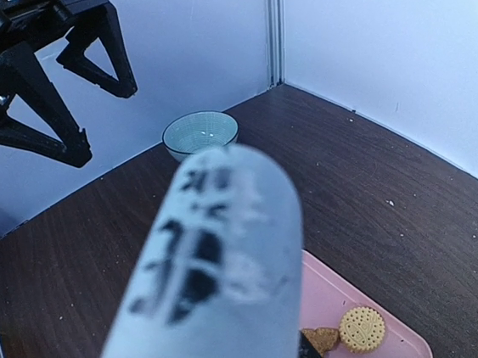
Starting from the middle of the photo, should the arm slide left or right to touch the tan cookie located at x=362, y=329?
Right
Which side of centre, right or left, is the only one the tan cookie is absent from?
Left
